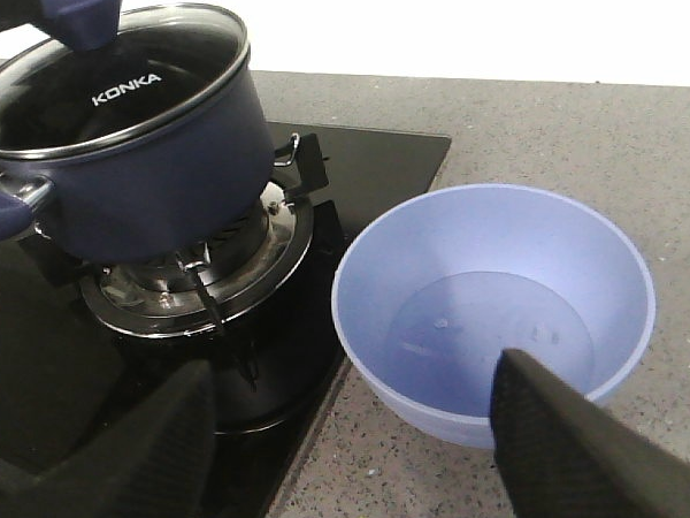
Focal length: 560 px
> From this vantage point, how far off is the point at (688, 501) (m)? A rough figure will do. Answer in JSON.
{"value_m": 0.06}
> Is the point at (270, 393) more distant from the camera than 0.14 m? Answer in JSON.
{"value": true}
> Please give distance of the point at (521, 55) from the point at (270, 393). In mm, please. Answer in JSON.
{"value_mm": 375}
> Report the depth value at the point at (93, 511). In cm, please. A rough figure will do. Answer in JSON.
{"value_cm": 7}
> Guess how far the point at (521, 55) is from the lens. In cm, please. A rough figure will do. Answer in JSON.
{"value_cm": 51}
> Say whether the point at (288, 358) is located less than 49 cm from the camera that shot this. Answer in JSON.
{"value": true}
